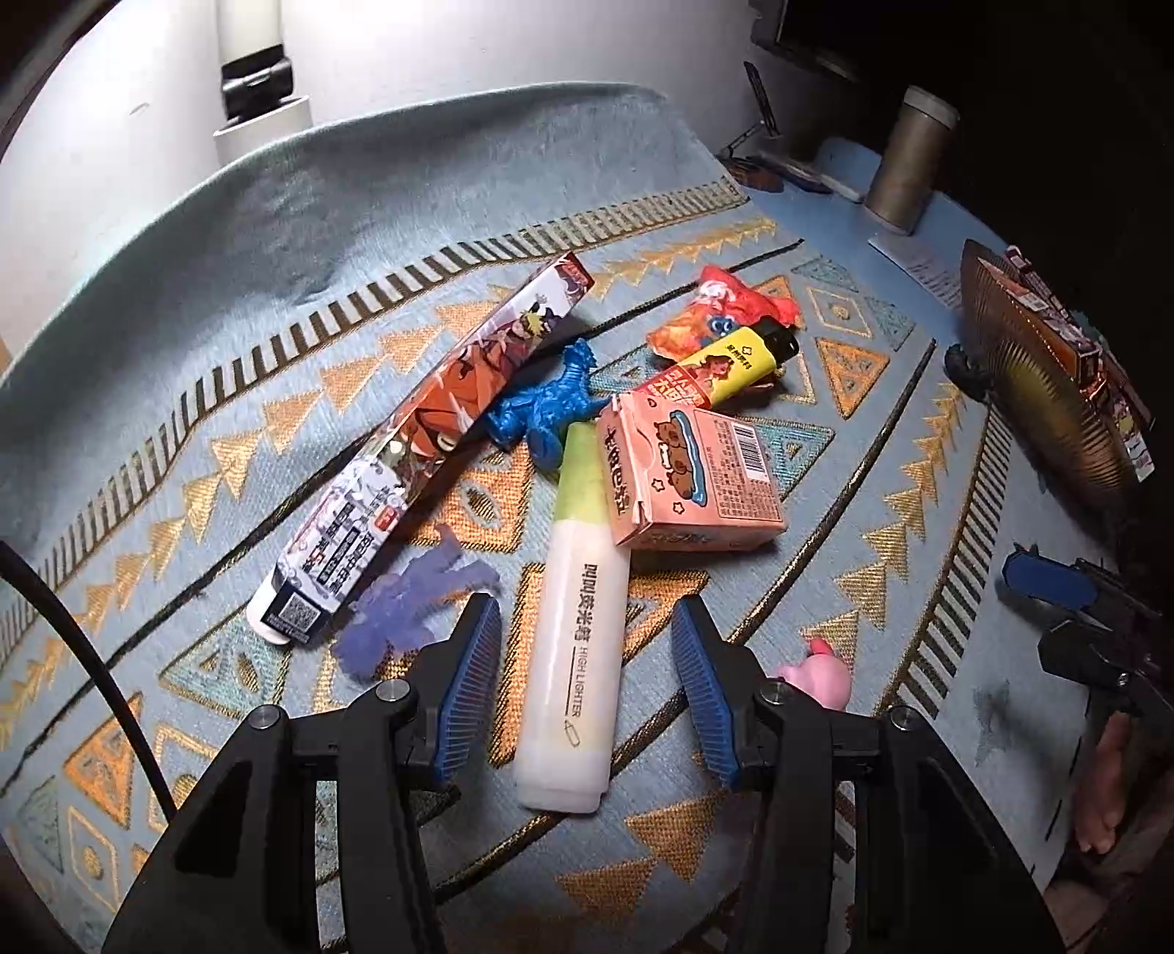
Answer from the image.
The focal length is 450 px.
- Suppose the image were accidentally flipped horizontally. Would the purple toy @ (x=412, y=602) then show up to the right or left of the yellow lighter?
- right
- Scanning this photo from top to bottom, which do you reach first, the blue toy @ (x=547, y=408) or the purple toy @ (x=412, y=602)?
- the blue toy
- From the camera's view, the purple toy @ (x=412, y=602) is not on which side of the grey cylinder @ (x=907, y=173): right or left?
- right
